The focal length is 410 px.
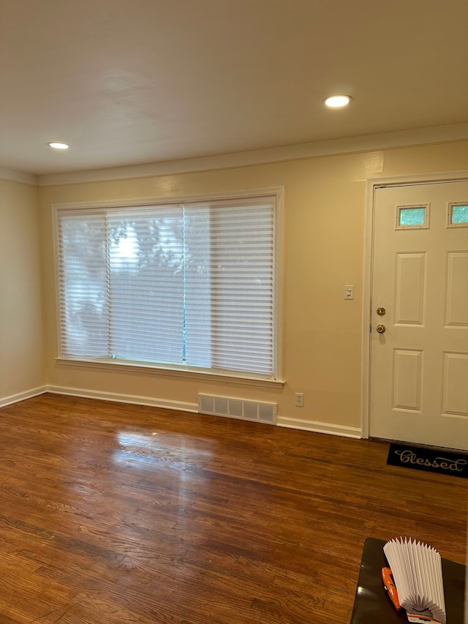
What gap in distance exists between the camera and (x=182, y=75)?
2268 mm

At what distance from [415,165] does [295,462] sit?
2.51 metres

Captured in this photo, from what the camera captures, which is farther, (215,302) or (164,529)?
(215,302)

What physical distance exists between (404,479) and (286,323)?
62.2 inches

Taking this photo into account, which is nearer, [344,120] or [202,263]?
[344,120]

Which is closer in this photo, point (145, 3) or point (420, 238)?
point (145, 3)

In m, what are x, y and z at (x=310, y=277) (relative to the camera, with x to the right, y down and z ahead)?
(0.68, -0.31, 3.70)

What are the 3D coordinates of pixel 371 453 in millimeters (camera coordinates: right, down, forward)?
(1106, 1138, 3318)

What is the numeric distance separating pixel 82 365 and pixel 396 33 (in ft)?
14.3

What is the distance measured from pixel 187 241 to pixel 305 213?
1.22 metres

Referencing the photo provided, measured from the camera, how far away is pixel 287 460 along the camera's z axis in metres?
3.21

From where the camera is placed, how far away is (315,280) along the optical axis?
3.68 metres

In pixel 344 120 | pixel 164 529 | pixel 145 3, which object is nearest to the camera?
pixel 145 3

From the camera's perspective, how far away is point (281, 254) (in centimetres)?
377

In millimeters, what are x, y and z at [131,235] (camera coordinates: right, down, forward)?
(-1106, -827, 4453)

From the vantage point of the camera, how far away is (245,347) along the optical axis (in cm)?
403

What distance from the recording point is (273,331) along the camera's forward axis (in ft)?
12.8

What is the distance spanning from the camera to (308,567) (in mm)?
2049

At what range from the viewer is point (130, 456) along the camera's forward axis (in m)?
3.29

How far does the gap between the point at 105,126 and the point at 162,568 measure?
9.59ft

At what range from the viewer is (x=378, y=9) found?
66.9 inches

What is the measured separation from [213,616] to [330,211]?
2.98 m

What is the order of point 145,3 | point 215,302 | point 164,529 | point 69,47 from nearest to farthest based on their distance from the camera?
point 145,3 < point 69,47 < point 164,529 < point 215,302
